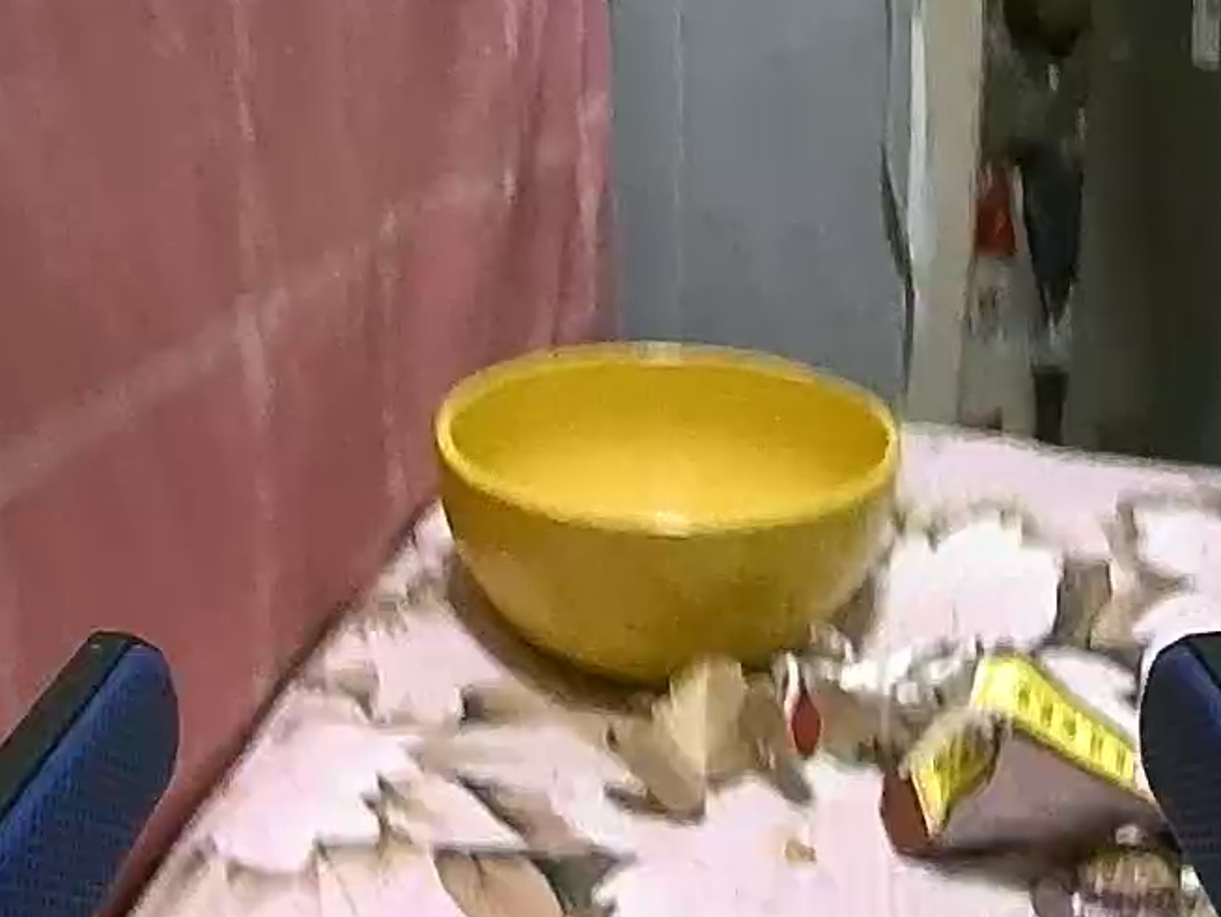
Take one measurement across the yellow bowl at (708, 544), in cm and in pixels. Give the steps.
True span ~ 11.8 cm
Edge pixels: (449, 513), (887, 513)
Span in the image = 887 - 449 = 438 px
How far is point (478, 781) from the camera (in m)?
0.254
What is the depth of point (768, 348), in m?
0.779
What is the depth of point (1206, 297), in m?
1.126
